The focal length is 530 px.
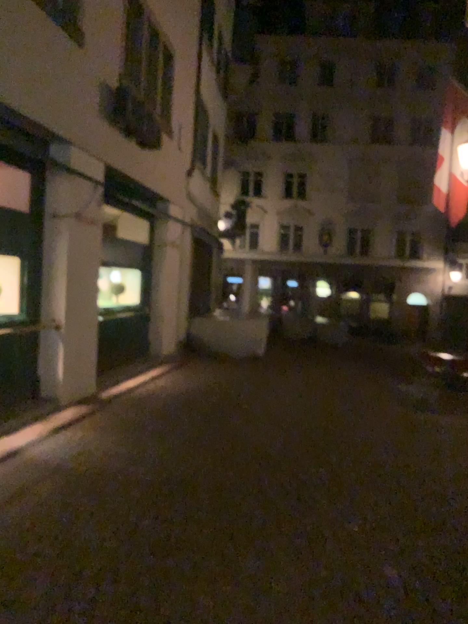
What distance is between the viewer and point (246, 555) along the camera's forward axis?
3.18 meters

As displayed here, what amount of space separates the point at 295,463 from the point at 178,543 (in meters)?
1.83

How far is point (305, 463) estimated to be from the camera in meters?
4.88

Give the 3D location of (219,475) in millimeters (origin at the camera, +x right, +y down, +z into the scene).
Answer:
(-116, 1442, 4465)

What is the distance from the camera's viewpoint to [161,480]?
4277mm

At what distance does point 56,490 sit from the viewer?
12.8ft

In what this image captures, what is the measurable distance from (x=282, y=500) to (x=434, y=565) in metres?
1.18

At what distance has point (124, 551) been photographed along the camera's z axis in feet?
10.3

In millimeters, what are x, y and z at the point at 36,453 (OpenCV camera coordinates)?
(-1713, 1292, 4594)

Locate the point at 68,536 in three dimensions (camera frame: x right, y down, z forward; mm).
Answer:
(-1018, 1428, 3256)

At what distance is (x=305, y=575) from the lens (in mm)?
3014

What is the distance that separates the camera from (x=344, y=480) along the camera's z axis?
4.56 metres

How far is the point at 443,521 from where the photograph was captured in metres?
3.93

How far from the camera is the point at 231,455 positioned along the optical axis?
4.97 m
